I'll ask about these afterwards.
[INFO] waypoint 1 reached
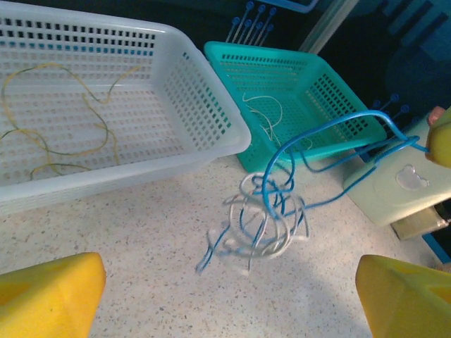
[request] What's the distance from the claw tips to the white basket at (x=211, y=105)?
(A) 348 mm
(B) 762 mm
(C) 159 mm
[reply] (A) 348 mm
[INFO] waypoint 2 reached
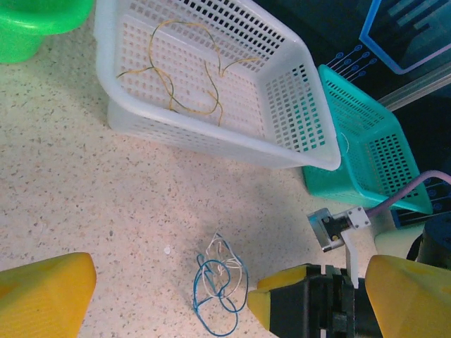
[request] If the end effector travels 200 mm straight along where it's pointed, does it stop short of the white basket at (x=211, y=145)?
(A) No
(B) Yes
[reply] (B) Yes
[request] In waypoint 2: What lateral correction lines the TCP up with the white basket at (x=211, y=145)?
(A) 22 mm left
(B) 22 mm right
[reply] (A) 22 mm left
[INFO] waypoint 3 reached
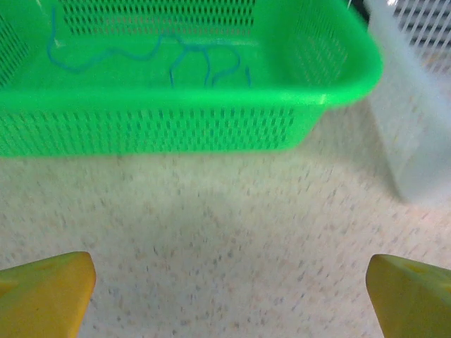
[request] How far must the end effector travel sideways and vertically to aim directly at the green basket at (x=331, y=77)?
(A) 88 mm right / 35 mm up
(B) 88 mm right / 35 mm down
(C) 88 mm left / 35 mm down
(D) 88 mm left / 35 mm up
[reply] (A) 88 mm right / 35 mm up
